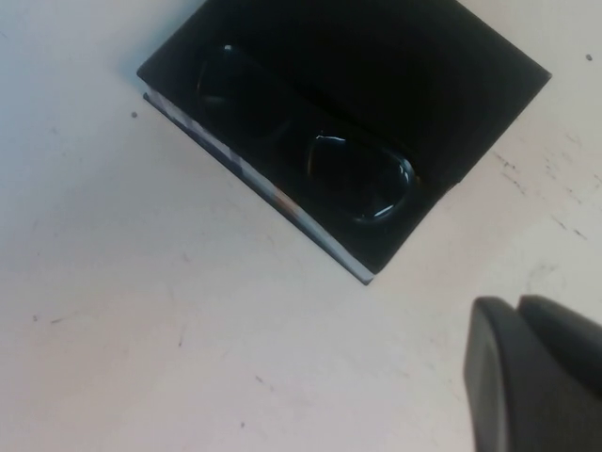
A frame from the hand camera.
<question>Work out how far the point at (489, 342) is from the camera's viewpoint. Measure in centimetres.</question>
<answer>9.6 cm.</answer>
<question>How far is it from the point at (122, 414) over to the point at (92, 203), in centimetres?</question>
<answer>11.9 cm.</answer>
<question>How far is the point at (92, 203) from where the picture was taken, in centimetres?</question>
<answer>33.1 cm.</answer>
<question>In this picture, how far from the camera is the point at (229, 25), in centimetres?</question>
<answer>31.2 cm.</answer>
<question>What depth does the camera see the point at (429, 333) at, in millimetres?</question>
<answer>322 mm.</answer>
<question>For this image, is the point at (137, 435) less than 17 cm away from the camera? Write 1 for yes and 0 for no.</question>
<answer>0</answer>
